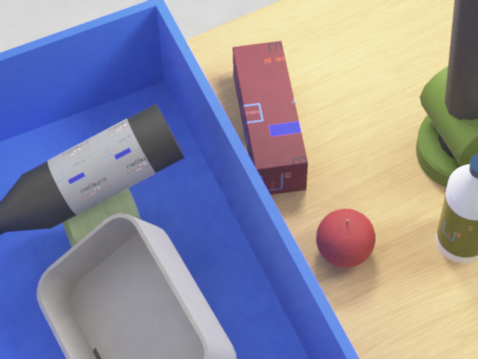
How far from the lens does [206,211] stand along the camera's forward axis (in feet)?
5.643

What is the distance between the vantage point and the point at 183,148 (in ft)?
5.820

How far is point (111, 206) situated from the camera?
64.35 inches

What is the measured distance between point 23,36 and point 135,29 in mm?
1086

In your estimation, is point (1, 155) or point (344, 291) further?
point (1, 155)

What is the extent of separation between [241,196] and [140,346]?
227 millimetres

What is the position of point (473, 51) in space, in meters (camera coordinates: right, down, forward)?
(0.275, -0.150, 1.512)

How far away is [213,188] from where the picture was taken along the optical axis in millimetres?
1739

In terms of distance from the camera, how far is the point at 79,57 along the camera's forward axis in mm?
1712

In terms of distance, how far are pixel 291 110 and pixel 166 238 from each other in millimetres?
266

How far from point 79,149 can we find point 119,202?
0.348 feet

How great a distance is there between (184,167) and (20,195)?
0.277 meters

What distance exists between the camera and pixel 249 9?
2.778 meters

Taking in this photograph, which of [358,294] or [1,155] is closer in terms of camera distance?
[358,294]

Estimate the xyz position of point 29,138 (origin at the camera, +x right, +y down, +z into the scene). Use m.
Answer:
(-0.290, -0.056, 1.786)

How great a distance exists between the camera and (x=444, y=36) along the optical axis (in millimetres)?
1875

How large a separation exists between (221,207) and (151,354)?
0.247 m

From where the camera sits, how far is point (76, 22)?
9.075ft

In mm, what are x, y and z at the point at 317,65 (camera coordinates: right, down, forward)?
(113, -163, 1850)

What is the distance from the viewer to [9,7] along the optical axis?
2.791m
